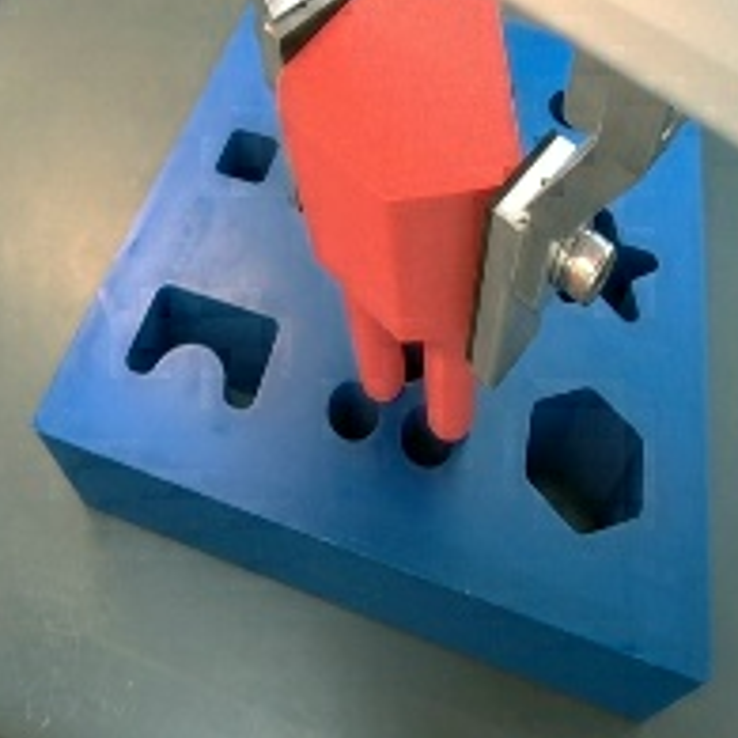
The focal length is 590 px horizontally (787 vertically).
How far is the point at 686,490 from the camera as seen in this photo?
200 mm

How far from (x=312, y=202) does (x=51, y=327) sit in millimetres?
204

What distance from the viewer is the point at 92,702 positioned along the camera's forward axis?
0.214 m

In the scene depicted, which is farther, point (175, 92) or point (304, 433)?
point (175, 92)

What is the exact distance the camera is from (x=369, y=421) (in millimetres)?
225

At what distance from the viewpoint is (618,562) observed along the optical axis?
0.188 m

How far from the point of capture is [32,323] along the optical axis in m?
0.285

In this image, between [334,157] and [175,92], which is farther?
[175,92]

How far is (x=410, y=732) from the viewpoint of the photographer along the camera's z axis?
210mm

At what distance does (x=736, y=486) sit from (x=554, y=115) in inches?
6.00

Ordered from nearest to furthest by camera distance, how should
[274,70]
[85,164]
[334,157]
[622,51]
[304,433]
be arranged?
1. [622,51]
2. [334,157]
3. [274,70]
4. [304,433]
5. [85,164]

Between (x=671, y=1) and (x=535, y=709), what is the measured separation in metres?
0.196

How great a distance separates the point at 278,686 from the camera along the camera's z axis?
0.217m

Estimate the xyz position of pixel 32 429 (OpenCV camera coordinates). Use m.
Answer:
(-0.149, 0.020, 0.261)

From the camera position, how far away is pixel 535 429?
0.225 m

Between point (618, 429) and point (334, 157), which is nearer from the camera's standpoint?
point (334, 157)

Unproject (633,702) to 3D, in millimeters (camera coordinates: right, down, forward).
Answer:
(91, 86, 200)

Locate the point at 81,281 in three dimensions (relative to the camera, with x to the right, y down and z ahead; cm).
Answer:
(-14.4, -3.3, 29.5)

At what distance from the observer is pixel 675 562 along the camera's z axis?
18.9 cm

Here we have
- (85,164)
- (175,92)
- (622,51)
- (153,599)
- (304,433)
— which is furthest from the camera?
(175,92)

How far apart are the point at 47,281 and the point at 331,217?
0.733ft

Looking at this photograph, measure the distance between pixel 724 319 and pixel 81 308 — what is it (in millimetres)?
317

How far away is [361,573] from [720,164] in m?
0.285
